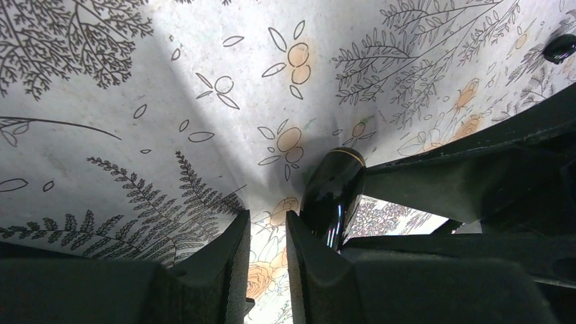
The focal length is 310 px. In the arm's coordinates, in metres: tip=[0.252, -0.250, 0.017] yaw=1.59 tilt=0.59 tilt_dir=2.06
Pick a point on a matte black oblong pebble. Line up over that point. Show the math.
Matte black oblong pebble: at (559, 48)
Where the gripper would land: (263, 206)
Gap right in the image ≈ 0.229 m
Gap up in the image ≈ 0.051 m
Image right, in the arm's axes = (cos(yaw), sin(yaw)) = (cos(1.59), sin(1.59)) = (-0.019, 1.000)
Image up, in the arm's axes = (-sin(yaw), cos(yaw)) = (-1.000, -0.019)
Move = gap right · image right + gap up · image up = 0.229 · (-0.019, 1.000) + 0.051 · (-1.000, -0.019) = (-0.055, 0.228) m
New position = tip + move = (0.252, -0.250) + (-0.055, 0.228) = (0.197, -0.022) m
Distance to move = √((-0.055)² + 0.228²) = 0.235 m
Lined up already (within 0.02 m)? 0.235 ≥ 0.02, so no
